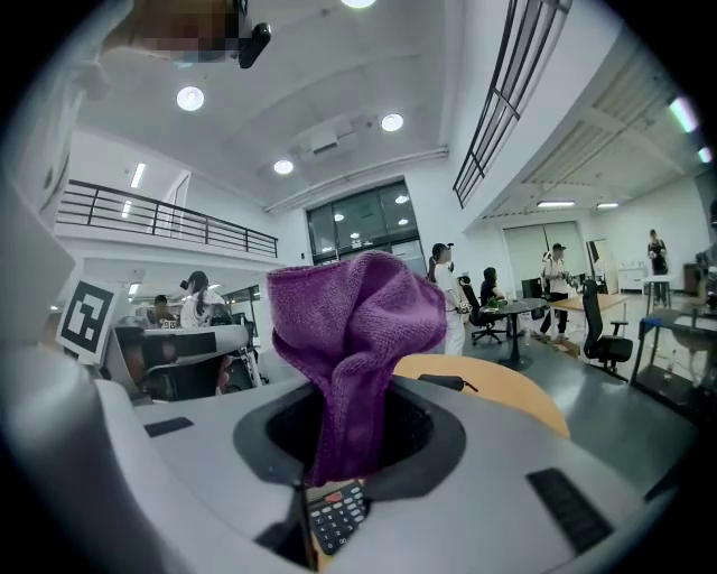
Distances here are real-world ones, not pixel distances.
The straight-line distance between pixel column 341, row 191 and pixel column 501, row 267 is 492 centimetres.
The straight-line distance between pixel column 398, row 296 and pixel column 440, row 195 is 513 centimetres.
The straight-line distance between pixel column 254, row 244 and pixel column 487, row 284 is 562 centimetres.
